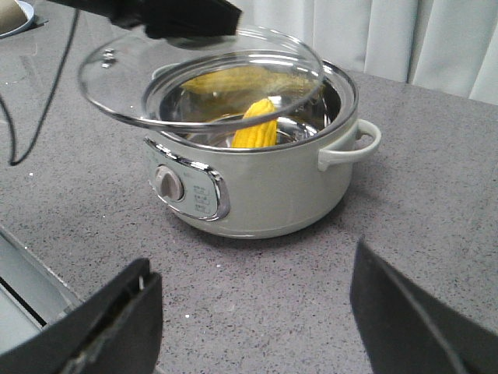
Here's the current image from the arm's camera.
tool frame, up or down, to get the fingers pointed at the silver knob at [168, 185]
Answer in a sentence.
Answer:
In the gripper's own frame, the vertical direction toward the silver knob at [168, 185] is down.
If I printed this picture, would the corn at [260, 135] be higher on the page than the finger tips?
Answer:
Yes.
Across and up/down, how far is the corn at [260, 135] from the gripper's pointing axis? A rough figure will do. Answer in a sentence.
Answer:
Aligning the claw with the corn at [260, 135] in the gripper frame takes 10 mm right and 37 mm down.
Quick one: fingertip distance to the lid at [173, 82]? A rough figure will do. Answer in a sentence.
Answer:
Right now, the lid at [173, 82] is 390 mm from the gripper tips.
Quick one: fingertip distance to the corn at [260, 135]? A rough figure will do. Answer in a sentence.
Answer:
Right now, the corn at [260, 135] is 327 mm from the gripper tips.
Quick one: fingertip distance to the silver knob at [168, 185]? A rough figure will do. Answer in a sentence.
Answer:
Right now, the silver knob at [168, 185] is 280 mm from the gripper tips.
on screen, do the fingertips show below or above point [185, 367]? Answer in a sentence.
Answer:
In the picture, the fingertips are above point [185, 367].
